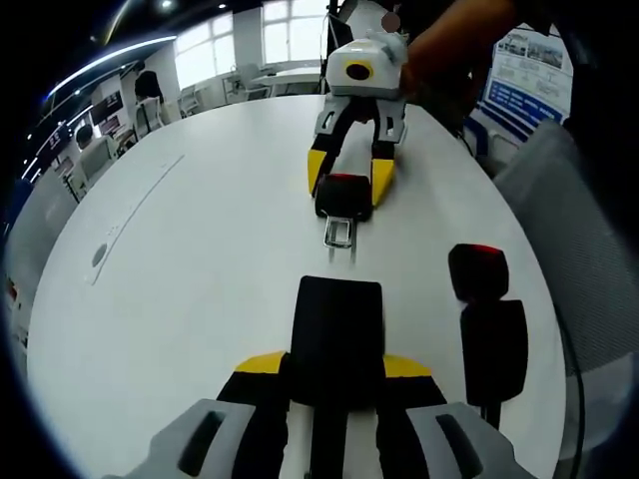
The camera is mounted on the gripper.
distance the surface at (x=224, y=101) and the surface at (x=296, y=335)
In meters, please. Around 4.636 meters
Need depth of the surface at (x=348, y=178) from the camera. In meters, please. Around 0.190 meters
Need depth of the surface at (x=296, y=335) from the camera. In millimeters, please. Around 101 millimeters
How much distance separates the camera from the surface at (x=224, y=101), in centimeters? Around 292.1 centimeters
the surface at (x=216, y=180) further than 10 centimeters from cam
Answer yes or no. Yes
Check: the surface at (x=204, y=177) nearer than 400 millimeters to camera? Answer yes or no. Yes
